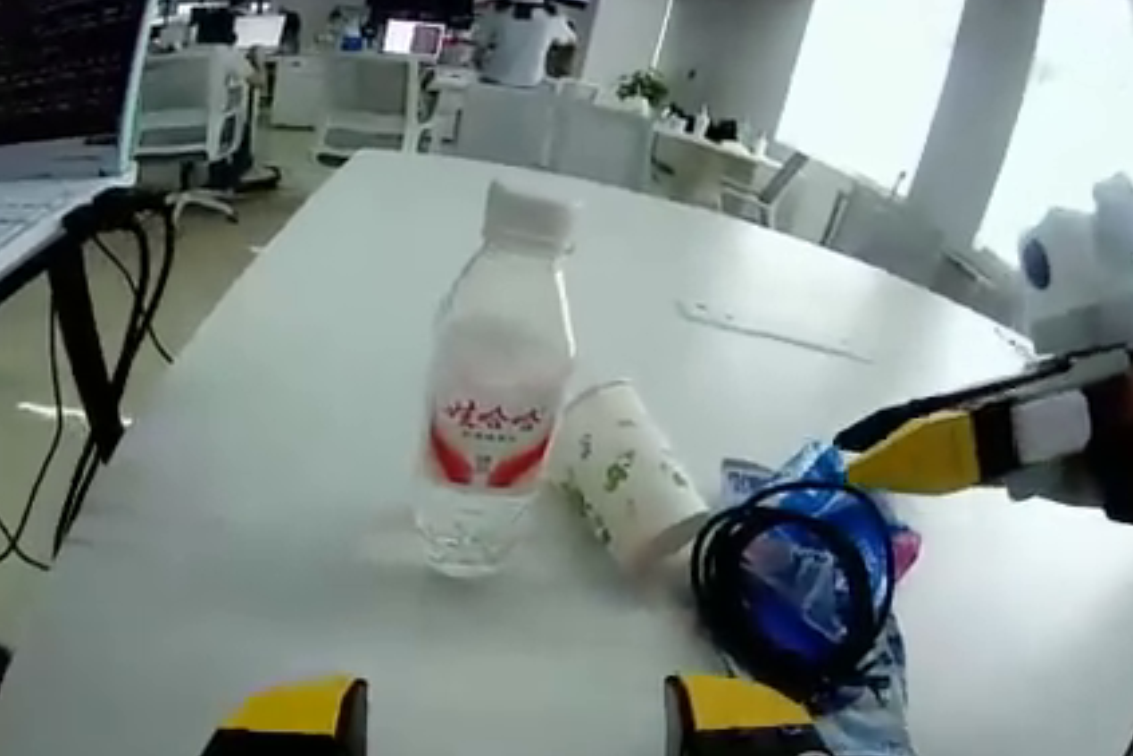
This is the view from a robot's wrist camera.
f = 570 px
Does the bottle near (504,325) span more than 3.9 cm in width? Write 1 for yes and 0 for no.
1
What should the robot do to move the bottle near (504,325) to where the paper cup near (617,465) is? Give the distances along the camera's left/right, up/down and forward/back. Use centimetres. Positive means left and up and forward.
-5, -5, 8
